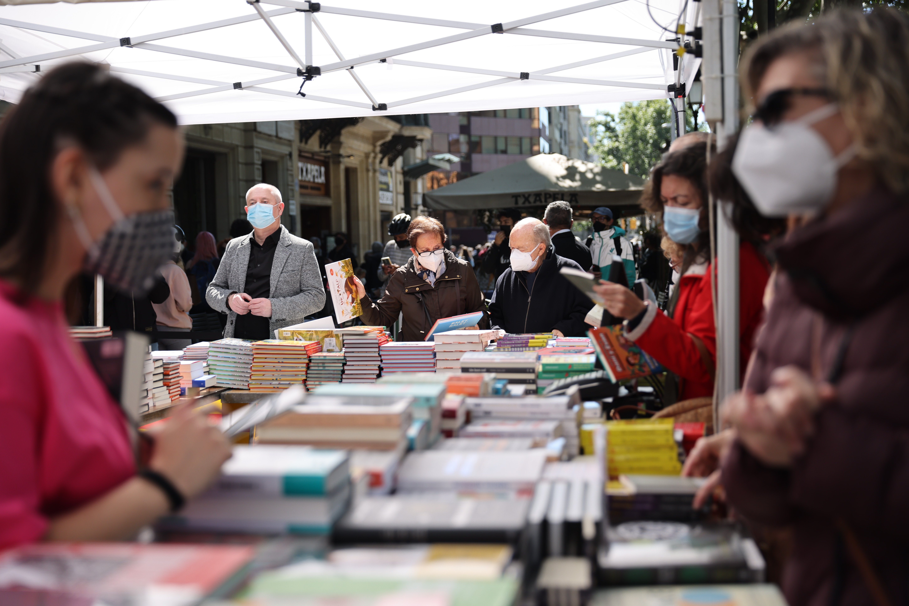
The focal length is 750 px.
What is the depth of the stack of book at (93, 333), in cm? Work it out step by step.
Endpoints: (69, 332), (112, 332)
Physical size ≈ 19.0 cm
Apparent size = 112 − 69 = 43 px
Depth = focal length × physical size / apparent size = 750 × 19.0 / 43 = 331.4 cm
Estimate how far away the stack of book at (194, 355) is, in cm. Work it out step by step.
Endpoints: (204, 341), (204, 373)
Physical size ≈ 19.1 cm
Apparent size = 373 − 341 = 32 px
Depth = focal length × physical size / apparent size = 750 × 19.1 / 32 = 447.7 cm
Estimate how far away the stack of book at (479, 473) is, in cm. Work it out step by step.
Endpoints: (397, 472), (542, 469)
Physical size ≈ 33.8 cm
Apparent size = √((542 − 397)² + (472 − 469)²) = 145 px
Depth = focal length × physical size / apparent size = 750 × 33.8 / 145 = 174.8 cm
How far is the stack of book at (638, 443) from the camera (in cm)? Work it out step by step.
Endpoints: (606, 447), (677, 447)
Physical size ≈ 19.9 cm
Apparent size = 677 − 606 = 71 px
Depth = focal length × physical size / apparent size = 750 × 19.9 / 71 = 210.2 cm
